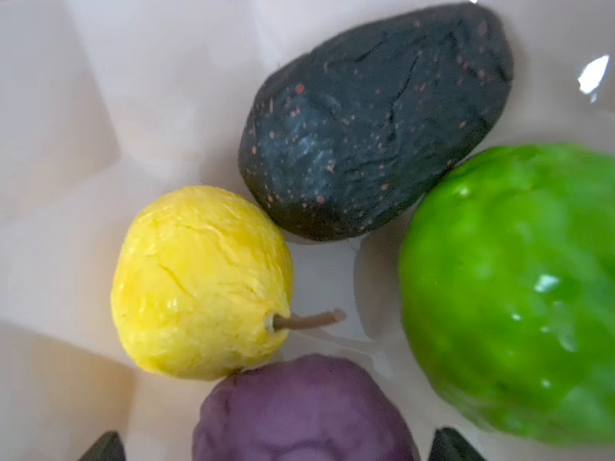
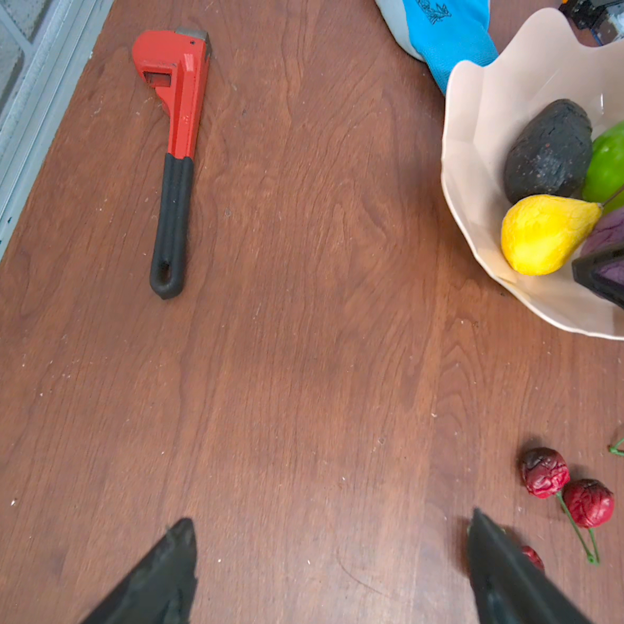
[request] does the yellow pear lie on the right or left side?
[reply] right
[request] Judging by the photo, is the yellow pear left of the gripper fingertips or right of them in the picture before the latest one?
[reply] left
